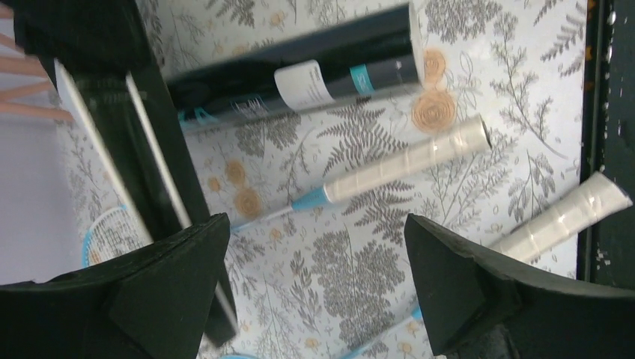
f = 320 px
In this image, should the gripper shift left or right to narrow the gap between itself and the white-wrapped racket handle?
Right.
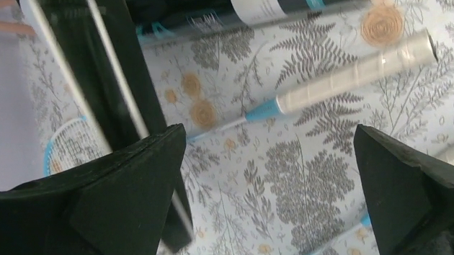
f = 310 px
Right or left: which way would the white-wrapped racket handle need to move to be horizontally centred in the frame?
Left.
